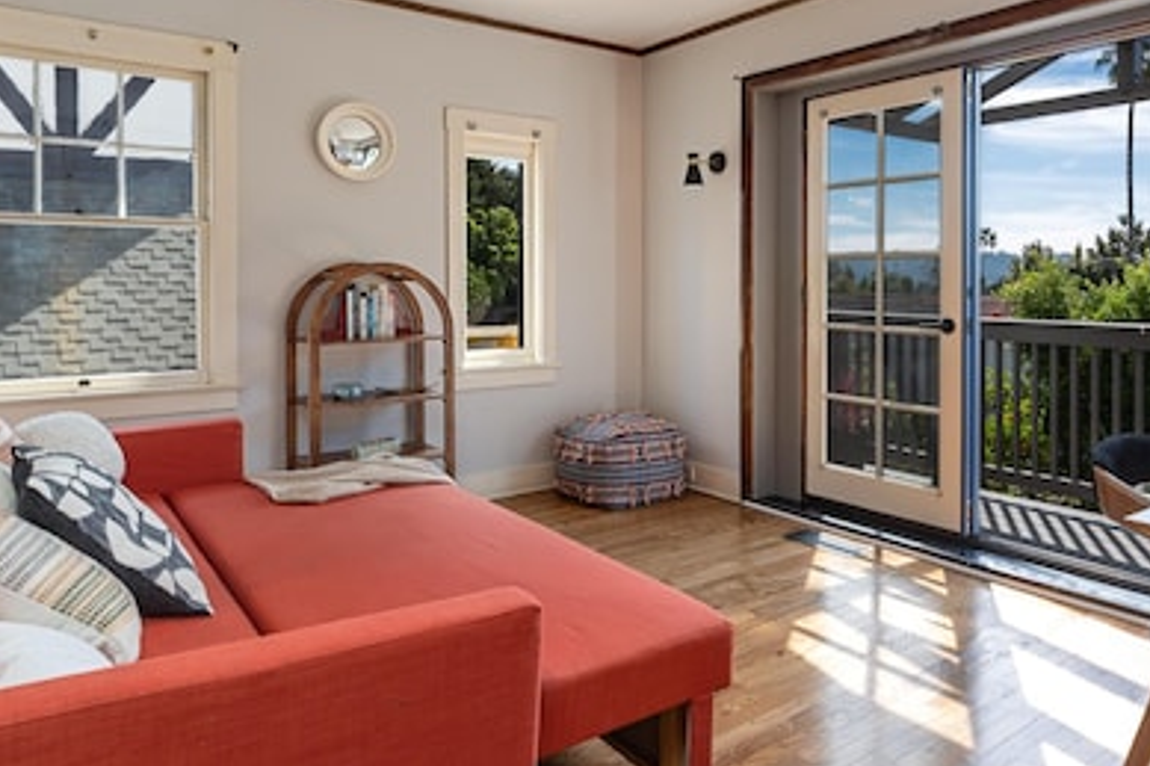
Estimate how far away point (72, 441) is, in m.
2.322
